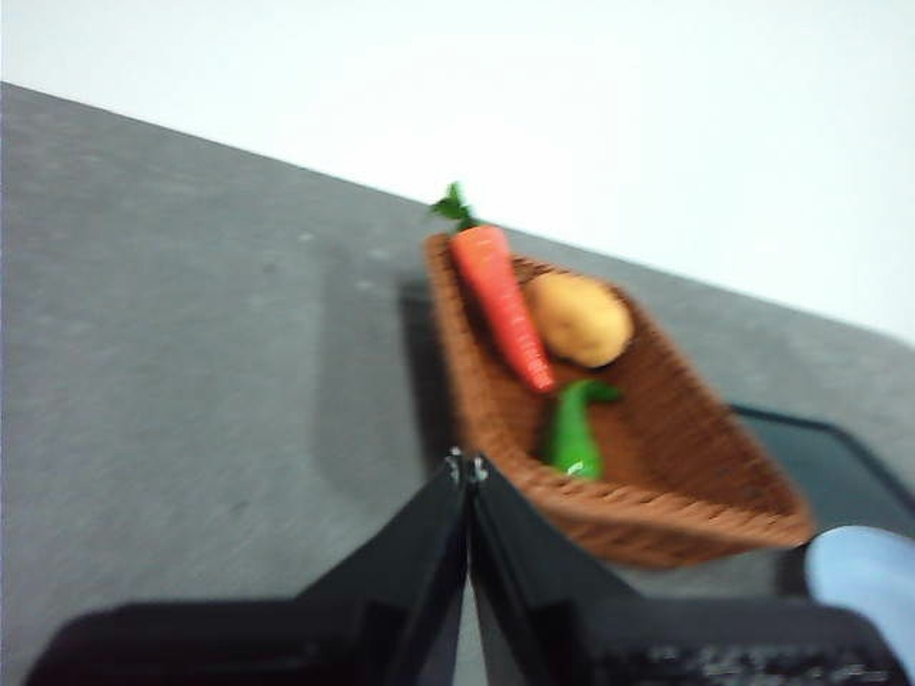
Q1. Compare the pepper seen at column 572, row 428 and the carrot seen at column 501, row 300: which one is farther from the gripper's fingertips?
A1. carrot

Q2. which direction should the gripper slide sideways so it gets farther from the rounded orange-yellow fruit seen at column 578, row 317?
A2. left

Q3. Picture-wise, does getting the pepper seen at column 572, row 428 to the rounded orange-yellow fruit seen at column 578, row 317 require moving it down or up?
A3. up

